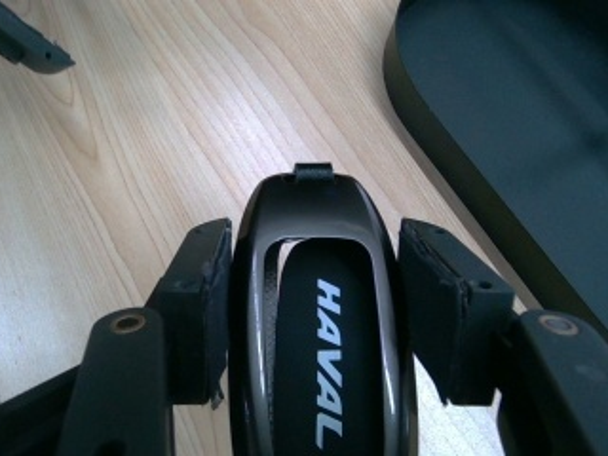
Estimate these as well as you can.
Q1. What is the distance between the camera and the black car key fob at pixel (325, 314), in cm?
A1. 8.7 centimetres

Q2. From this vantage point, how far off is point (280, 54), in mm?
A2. 257 millimetres

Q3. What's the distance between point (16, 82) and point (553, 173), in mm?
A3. 322 millimetres

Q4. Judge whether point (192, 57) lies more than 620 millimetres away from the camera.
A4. nope

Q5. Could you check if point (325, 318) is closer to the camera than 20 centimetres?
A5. yep

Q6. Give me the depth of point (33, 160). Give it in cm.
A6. 22.4 centimetres

